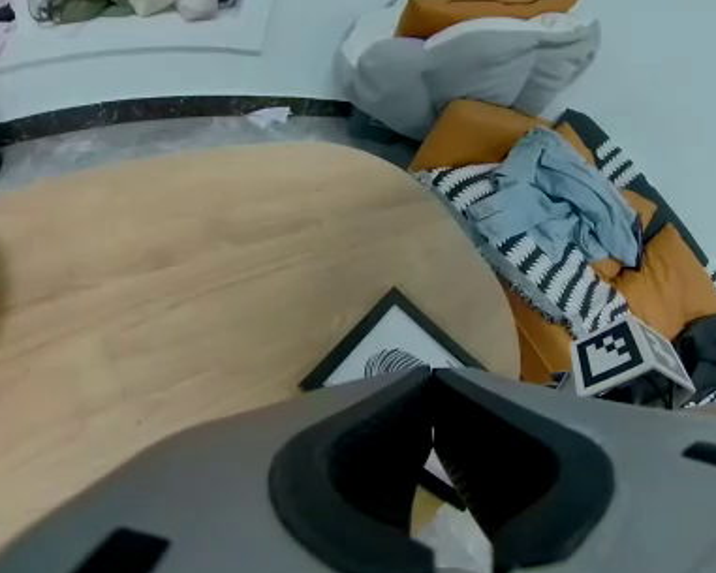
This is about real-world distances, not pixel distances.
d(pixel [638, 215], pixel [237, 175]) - 101.8 cm
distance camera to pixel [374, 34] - 70.0 cm
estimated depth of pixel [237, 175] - 35.2 cm
